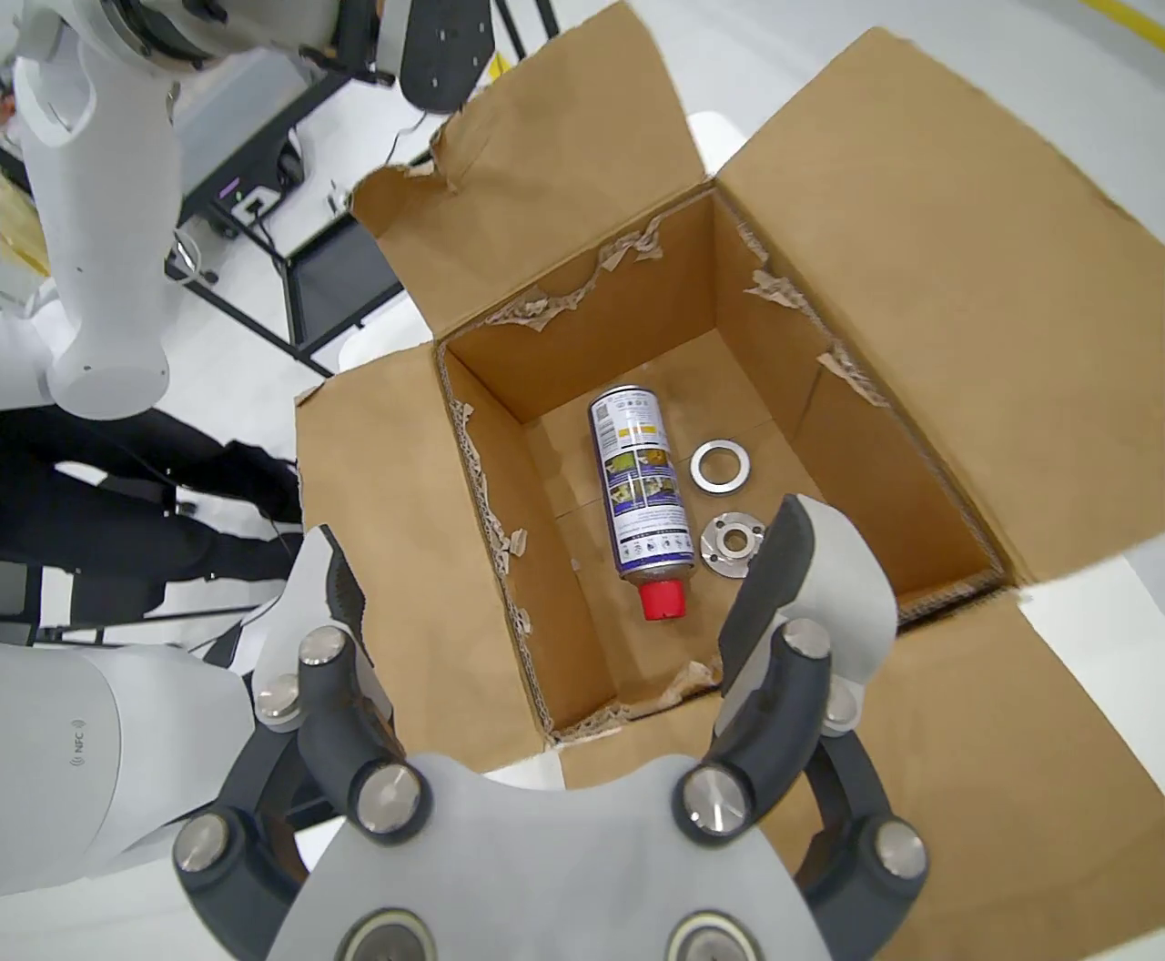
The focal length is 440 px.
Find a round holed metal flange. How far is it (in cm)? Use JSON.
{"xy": [716, 553], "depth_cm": 37.4}
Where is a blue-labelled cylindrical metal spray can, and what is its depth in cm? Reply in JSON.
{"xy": [645, 490], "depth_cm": 35.6}
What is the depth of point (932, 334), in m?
0.212
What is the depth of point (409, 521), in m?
0.289
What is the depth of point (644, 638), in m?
0.378
